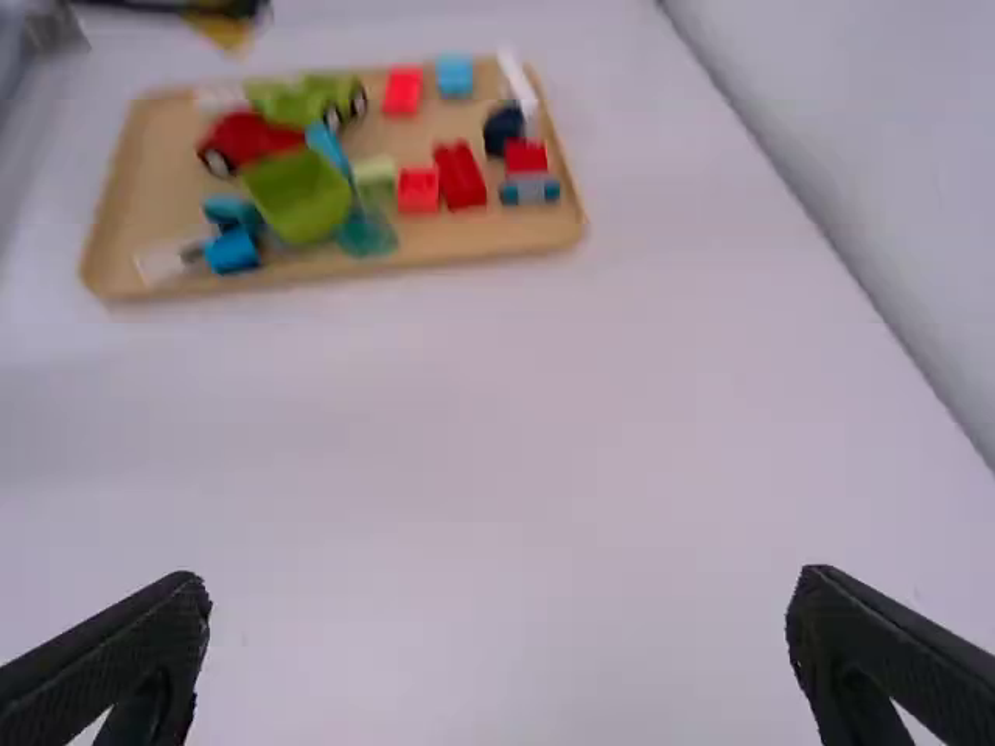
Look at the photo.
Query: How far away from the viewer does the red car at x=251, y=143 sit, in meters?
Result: 0.500 m
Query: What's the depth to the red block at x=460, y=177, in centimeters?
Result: 48.1 cm
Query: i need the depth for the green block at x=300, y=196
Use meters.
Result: 0.469 m
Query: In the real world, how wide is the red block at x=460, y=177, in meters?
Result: 0.032 m
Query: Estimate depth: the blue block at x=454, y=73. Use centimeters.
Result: 57.1 cm
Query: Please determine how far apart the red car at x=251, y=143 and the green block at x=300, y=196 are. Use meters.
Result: 0.080 m
